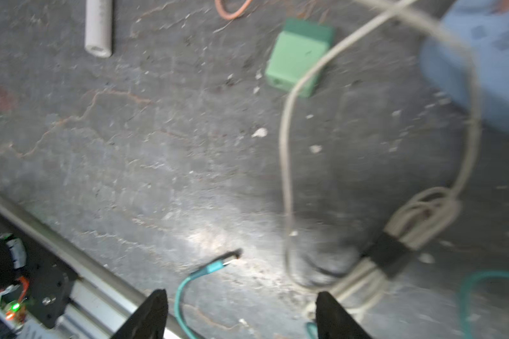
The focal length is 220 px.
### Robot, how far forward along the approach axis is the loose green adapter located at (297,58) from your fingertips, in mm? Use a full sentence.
Along the gripper's pointing direction, the loose green adapter located at (297,58) lies ahead of the fingertips by 124 millimetres.

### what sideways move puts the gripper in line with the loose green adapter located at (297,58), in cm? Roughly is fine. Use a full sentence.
The horizontal offset in the image from the tool tip to the loose green adapter located at (297,58) is 4 centimetres to the right.

